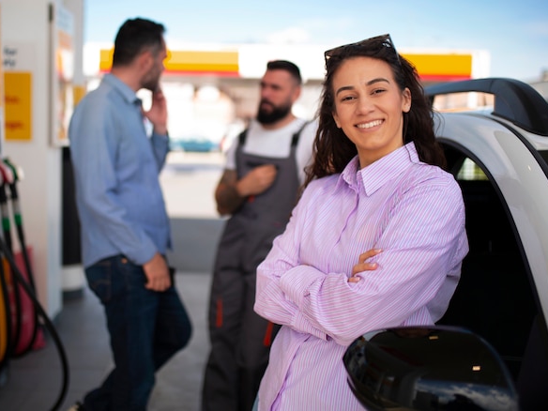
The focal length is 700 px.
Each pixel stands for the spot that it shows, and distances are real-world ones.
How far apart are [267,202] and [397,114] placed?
1.95 meters

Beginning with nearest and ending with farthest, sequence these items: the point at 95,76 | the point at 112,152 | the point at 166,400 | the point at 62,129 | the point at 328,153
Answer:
1. the point at 328,153
2. the point at 112,152
3. the point at 166,400
4. the point at 62,129
5. the point at 95,76

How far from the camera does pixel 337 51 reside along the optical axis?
1.89 meters

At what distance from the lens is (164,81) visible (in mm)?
16086

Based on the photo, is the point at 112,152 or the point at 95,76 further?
the point at 95,76

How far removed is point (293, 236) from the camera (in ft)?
6.30

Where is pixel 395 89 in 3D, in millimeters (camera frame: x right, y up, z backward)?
(319, 305, -1834)

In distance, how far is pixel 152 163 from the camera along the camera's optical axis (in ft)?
11.1

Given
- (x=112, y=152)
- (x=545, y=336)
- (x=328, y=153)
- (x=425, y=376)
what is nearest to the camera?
(x=425, y=376)

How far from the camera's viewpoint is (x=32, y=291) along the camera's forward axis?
3.52m

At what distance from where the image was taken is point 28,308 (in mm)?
4812

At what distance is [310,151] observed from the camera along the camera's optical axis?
376cm

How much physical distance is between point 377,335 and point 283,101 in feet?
9.07

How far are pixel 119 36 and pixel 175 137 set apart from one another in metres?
34.6

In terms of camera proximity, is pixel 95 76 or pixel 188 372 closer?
pixel 188 372

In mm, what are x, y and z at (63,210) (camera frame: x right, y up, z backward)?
(-1906, -47, -6283)

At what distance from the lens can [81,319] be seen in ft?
19.2

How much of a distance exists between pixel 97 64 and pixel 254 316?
1122cm

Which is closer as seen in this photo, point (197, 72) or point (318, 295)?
point (318, 295)

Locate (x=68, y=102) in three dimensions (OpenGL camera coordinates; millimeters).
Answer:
(-1721, 863, -5832)

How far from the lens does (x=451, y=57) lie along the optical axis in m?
13.1

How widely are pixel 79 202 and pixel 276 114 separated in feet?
4.03

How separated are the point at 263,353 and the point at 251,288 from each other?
341 millimetres
